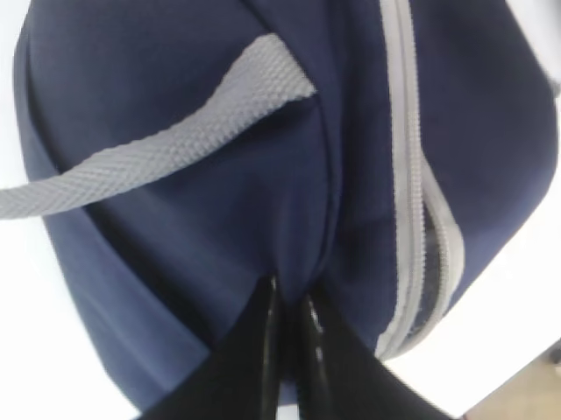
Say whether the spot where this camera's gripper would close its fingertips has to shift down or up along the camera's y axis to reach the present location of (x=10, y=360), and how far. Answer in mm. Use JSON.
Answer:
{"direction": "down", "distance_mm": 74}

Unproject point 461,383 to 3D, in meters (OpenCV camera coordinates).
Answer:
(0.150, 0.156, 0.361)

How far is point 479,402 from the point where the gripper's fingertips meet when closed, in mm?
321

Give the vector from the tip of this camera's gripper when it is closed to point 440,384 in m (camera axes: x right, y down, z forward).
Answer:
(0.128, 0.120, 0.236)

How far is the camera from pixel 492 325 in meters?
0.377

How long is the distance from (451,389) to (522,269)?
12.7cm

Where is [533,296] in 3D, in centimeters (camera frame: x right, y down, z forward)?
(22.7, 9.0, 39.1)

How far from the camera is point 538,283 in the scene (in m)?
0.394

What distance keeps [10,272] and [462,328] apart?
1.153 ft

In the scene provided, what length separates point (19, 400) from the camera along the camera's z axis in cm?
28.4

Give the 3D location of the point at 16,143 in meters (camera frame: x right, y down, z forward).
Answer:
(-0.187, -0.037, 0.307)

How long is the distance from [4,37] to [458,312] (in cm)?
41.4

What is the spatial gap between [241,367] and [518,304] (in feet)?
1.264

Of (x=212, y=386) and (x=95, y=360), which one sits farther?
(x=95, y=360)

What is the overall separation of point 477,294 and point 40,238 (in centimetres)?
35.1

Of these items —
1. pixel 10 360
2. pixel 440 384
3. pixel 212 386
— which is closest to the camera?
pixel 212 386

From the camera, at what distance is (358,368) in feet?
0.246

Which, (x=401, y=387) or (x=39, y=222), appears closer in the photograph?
(x=401, y=387)

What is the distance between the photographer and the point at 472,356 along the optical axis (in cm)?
36.7

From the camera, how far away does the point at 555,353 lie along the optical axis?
1.461 m

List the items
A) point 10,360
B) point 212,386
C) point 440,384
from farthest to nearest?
point 440,384, point 10,360, point 212,386

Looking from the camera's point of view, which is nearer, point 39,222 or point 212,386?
point 212,386

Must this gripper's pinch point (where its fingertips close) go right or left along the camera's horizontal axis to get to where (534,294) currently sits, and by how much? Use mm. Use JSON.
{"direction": "right", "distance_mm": 226}

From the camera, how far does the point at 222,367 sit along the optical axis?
7.6 cm

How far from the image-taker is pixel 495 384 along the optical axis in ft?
1.206

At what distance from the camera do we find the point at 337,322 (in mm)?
91

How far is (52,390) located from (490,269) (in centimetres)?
35.8
